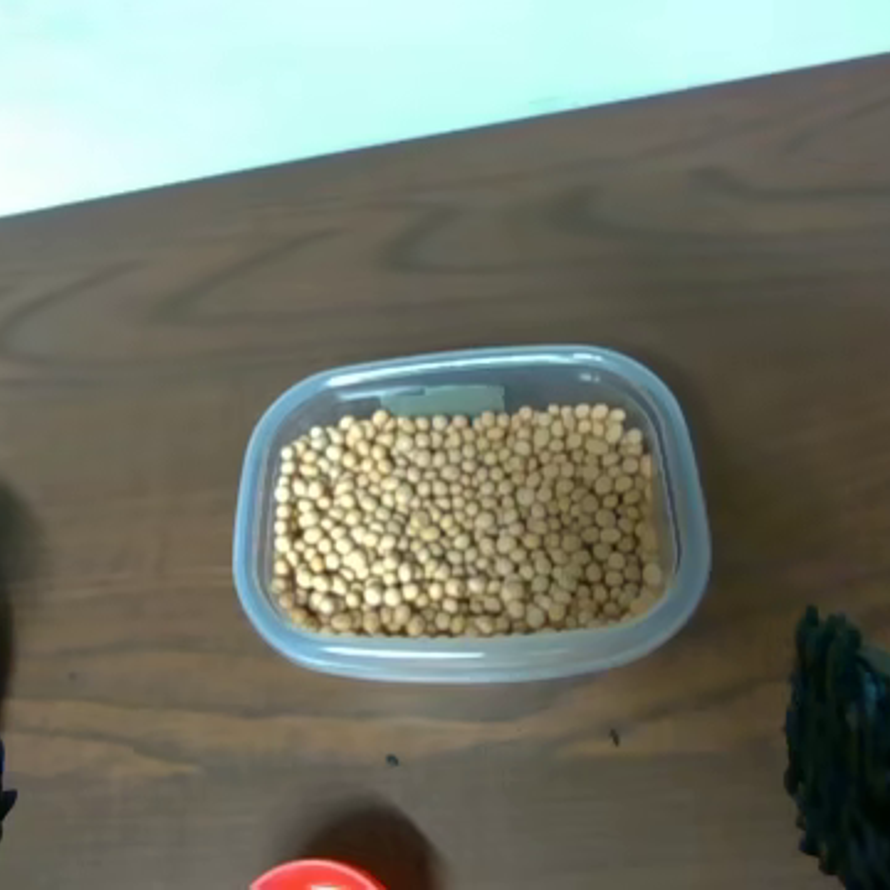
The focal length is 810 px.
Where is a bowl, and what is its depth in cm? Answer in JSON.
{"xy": [473, 381], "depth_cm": 30.9}
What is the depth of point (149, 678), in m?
0.345
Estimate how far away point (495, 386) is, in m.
0.309
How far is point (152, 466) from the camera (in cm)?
40.0
